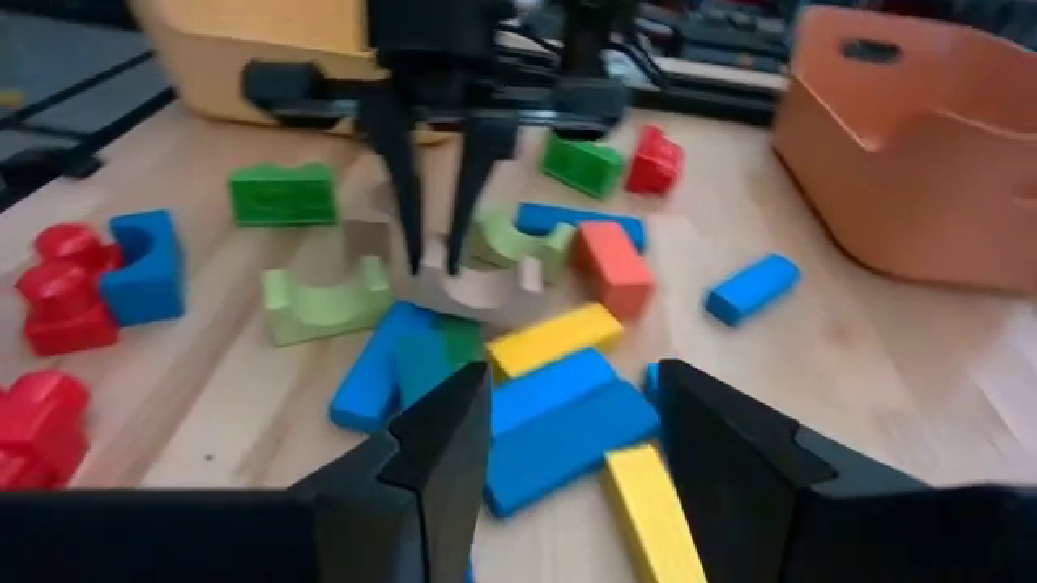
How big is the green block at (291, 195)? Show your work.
Actual size ≈ 6.1 cm
Edges: (232, 195), (332, 195)
Size in the image = 332 - 232 = 100 px
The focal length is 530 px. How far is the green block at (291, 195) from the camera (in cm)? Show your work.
Depth = focal length · actual size / size in the image = 530 · 6.1 / 100 = 32.3 cm
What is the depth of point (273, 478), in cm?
22.1
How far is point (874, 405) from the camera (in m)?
0.290
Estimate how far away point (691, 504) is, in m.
0.087
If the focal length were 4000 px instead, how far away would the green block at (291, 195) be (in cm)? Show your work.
Depth = focal length · actual size / size in the image = 4000 · 6.1 / 100 = 244.0 cm
